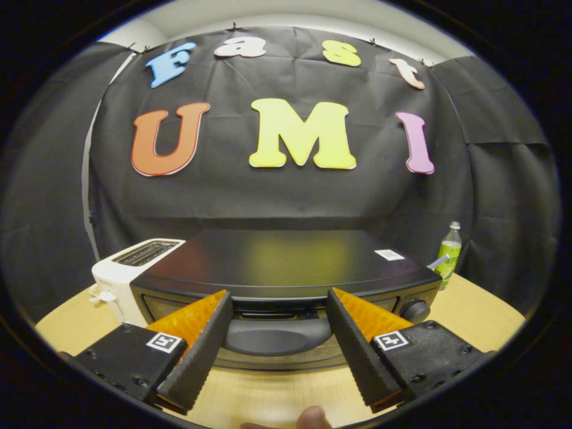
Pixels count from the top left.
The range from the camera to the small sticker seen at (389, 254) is 0.22 metres.
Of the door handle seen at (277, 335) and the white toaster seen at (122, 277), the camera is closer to the door handle.
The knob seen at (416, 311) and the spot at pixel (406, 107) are 0.90 metres apart.
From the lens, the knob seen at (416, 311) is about 0.14 metres away.
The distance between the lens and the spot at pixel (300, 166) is 0.57 metres.
